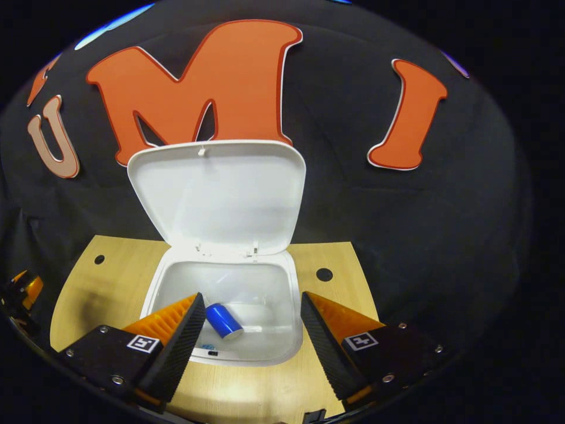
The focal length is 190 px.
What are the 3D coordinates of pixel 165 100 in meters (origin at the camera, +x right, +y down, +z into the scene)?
(-0.163, -0.193, 0.194)

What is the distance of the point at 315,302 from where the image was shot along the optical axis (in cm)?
12.3

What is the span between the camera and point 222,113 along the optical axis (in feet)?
0.77

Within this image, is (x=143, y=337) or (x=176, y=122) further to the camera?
(x=176, y=122)

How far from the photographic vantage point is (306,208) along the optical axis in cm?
45.5

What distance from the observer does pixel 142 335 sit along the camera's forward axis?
54 mm

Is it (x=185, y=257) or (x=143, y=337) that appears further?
(x=185, y=257)

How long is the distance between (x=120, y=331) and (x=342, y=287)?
21.25 inches

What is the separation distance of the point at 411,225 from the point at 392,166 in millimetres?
281

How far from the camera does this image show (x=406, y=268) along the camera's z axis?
1.708 ft

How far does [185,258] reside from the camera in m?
0.25

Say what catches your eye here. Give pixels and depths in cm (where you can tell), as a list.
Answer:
- pop can [222,320]: 30.1 cm
- bin [283,347]
- lid [219,197]

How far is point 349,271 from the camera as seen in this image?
0.53 meters

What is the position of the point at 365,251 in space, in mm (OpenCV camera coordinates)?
(314, 159, 640)

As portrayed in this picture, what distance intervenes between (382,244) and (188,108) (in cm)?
68.4

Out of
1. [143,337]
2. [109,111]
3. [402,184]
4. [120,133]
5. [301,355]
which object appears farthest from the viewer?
[402,184]

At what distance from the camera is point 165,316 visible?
0.09 meters
